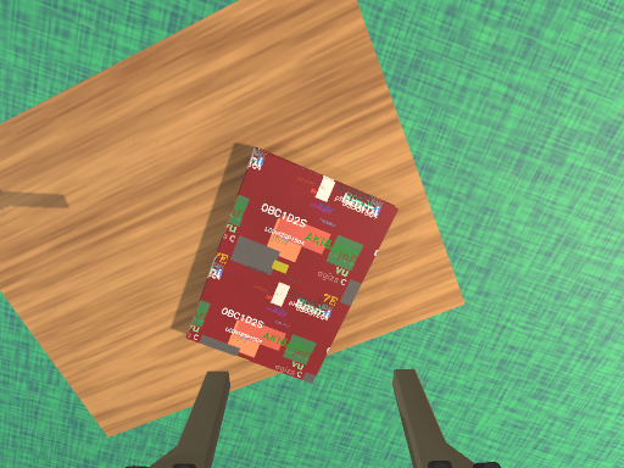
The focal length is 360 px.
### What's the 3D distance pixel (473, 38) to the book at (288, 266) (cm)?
22.3 centimeters

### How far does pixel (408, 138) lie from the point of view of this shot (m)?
0.286 meters

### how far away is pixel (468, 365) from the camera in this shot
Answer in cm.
34.3 centimeters

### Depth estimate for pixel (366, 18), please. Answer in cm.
26.3 centimeters

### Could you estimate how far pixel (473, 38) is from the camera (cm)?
26.6 centimeters

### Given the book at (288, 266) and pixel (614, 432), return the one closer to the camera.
The book at (288, 266)

